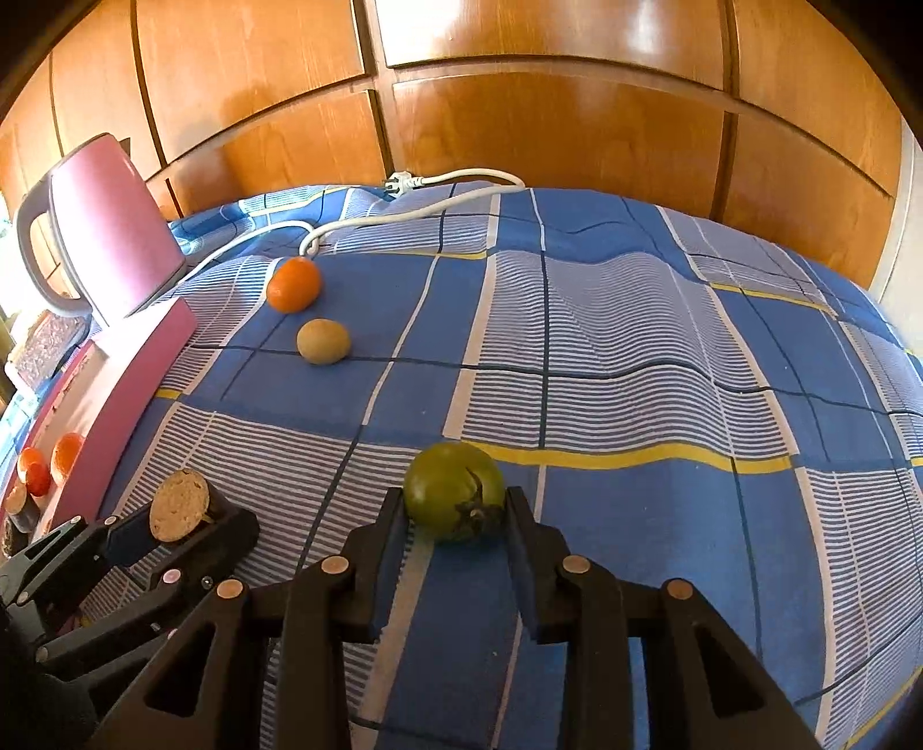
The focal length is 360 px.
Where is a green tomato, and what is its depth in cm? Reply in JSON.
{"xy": [453, 499], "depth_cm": 10.2}
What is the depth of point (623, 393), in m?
0.15
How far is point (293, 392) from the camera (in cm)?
17.3
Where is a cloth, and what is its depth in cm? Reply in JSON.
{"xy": [634, 368], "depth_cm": 15.5}
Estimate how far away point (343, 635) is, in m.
0.06
